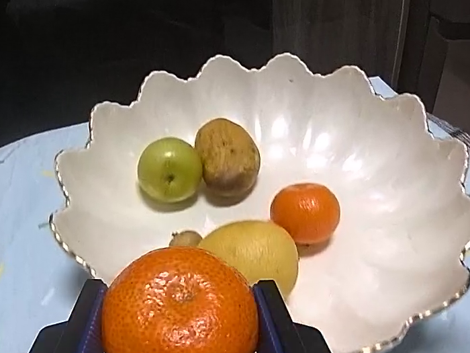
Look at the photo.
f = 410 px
> With a depth crop keeping only points farther than some threshold, which of the big orange mandarin at (178,312) or the green apple could be kept while the other is removed?
the green apple
> If you push the white scalloped bowl at (391,267) toward the centre of the photo, on which side of it are you, left or right?
right
> A scan reads the image's pixels row by row starting from the bottom. Which does it reach first, the big orange mandarin at (178,312) or the green apple?
the big orange mandarin
> Scanning the photo from top to bottom, do you reach the big orange mandarin at (178,312) before the green apple?
no
> Was the camera aimed too far left to have the white scalloped bowl at (391,267) centred?
yes
> Using a heat-style depth colormap where near is light and far is dark, would the green apple or the big orange mandarin at (178,312) be the darker patch? Answer the green apple or the big orange mandarin at (178,312).
the green apple
